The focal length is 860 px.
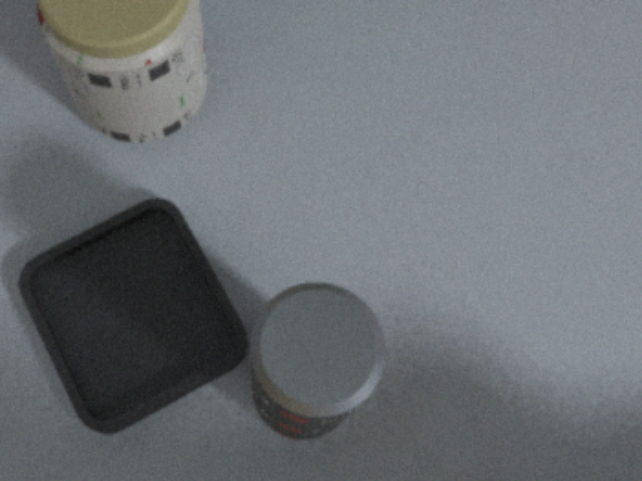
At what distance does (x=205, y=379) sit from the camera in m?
0.452

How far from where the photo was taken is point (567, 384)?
479 mm

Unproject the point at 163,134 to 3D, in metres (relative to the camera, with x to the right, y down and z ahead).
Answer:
(-0.091, -0.062, 0.493)

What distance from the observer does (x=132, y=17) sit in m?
0.398

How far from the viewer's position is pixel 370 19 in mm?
535

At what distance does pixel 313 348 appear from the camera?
339mm

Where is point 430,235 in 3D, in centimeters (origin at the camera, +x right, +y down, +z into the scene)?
(6.1, -0.3, 49.7)

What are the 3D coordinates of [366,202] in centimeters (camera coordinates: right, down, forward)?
(2.6, -2.2, 50.0)

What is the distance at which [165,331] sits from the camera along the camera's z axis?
1.534ft

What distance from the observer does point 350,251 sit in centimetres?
49.1

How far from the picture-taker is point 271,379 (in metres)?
0.334

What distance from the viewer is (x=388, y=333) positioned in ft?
1.573
